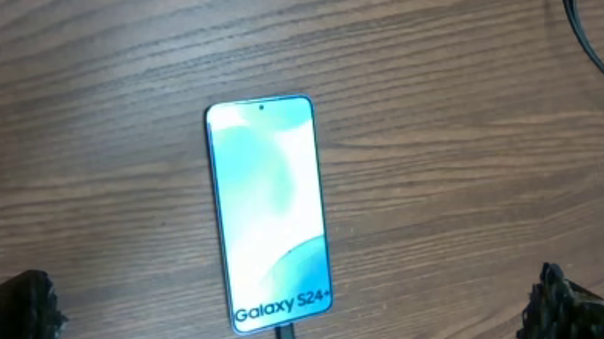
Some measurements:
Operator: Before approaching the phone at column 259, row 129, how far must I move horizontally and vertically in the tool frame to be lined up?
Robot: Left 0.027 m / down 0.080 m
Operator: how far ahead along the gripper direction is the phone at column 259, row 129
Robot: 0.230 m
